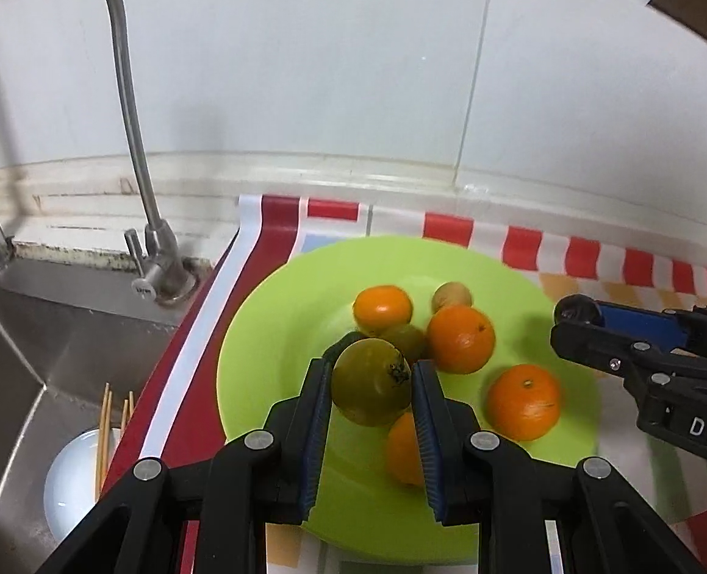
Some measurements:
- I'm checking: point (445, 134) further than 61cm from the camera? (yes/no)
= no
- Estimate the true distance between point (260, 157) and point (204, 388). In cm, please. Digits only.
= 19.0
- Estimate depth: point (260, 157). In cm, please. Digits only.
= 29.2
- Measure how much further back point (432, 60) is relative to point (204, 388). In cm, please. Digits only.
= 3.0
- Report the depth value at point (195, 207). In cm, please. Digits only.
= 30.9
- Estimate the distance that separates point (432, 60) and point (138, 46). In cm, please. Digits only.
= 23.7
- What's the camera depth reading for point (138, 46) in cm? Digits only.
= 22.3
